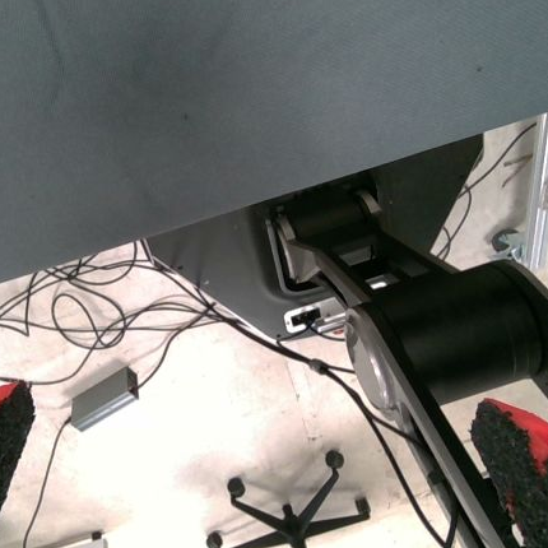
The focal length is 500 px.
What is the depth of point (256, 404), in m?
1.634
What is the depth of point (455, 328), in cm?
46.5
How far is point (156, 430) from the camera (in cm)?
162.1
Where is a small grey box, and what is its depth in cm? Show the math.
Position in the image: (111, 394)
Endpoints: (71, 418), (137, 379)
Span in the image = sqrt((137 - 71)^2 + (418 - 379)^2) = 77 px
True span ≈ 23.2 cm
Depth = focal length * true span / span in the image = 500 * 23.2 / 77 = 150.6 cm
